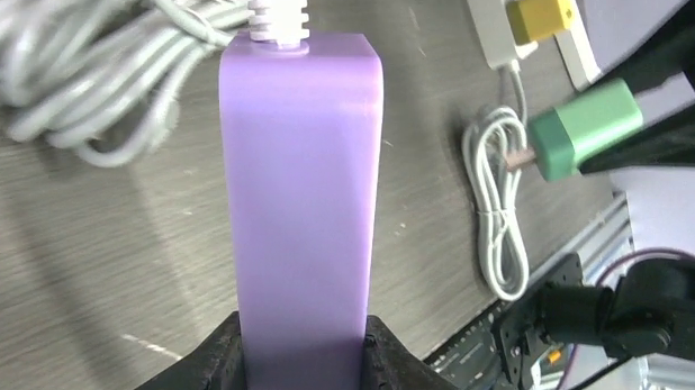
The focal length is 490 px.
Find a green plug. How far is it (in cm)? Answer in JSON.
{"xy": [592, 121], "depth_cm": 22.9}
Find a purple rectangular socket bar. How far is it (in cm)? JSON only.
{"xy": [300, 93], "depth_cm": 8.6}
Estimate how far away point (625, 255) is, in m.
0.697
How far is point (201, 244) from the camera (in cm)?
27.4
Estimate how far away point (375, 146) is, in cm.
9.2
